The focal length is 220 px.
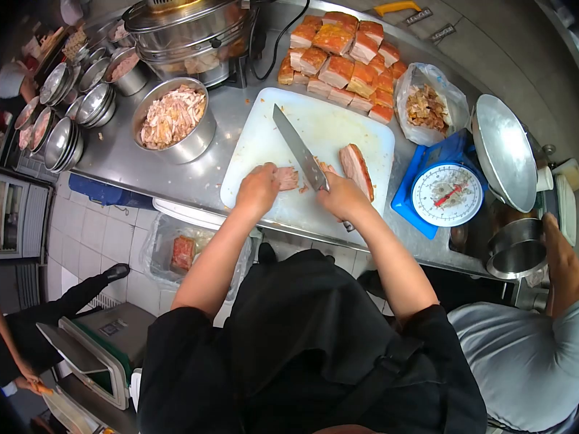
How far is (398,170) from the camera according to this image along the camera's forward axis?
58.1cm

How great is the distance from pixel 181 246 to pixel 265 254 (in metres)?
0.561

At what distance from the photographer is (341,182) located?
1.291 feet

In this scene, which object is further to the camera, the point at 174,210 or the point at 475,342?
the point at 174,210

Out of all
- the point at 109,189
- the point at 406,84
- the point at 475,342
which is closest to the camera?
the point at 475,342

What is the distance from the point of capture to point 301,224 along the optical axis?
50.3cm

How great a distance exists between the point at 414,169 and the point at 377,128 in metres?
0.161

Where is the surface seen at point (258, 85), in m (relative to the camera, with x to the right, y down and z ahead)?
(-0.095, -0.387, 0.568)

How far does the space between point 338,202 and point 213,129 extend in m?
0.368

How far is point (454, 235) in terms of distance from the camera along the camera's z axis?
3.100 feet

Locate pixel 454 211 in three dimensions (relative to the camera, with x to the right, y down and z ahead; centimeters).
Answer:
(44.5, -1.6, 48.1)

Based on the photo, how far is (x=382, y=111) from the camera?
0.545 metres

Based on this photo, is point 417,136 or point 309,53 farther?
point 417,136

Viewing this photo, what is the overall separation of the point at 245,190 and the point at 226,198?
0.337 feet

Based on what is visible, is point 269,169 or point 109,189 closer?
point 269,169

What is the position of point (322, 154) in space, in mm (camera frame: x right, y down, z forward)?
(81, -153, 528)

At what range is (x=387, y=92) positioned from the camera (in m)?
0.556

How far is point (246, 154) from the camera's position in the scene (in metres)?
0.500

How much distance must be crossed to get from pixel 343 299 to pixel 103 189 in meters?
1.091

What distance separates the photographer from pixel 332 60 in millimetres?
465

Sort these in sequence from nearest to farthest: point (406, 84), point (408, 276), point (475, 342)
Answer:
1. point (408, 276)
2. point (475, 342)
3. point (406, 84)

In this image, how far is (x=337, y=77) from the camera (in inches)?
18.83

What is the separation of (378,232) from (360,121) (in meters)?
0.350
